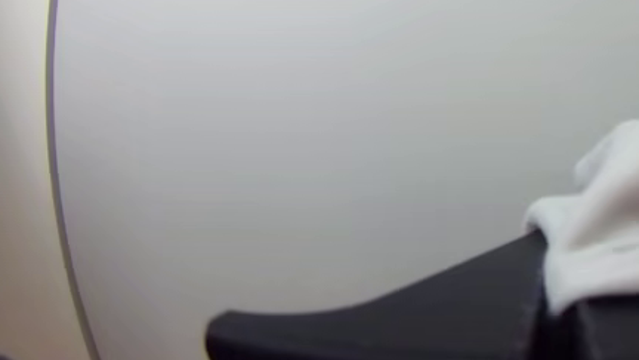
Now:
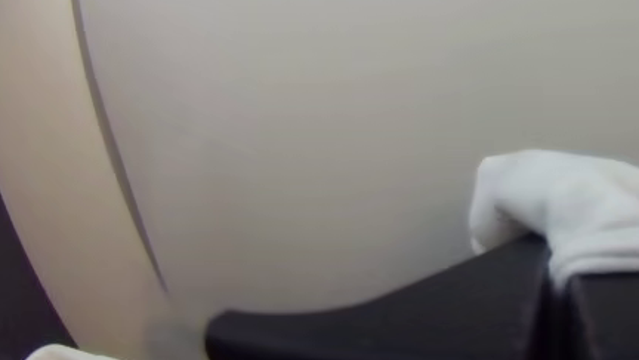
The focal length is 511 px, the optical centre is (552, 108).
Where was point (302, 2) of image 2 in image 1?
[272, 307]
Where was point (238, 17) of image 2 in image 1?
[220, 303]
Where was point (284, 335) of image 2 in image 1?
on the gripper
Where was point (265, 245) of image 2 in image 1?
out of view
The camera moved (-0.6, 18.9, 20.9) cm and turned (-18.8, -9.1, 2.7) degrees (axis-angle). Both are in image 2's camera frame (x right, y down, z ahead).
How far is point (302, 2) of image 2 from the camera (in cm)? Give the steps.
Match in image 1: (272, 307)
Lens distortion: too large to triangulate
Depth by eye: about 49.5 cm
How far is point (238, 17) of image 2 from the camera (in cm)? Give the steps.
Match in image 1: (220, 303)
Lens distortion: too large to triangulate
Depth by eye: about 49.8 cm
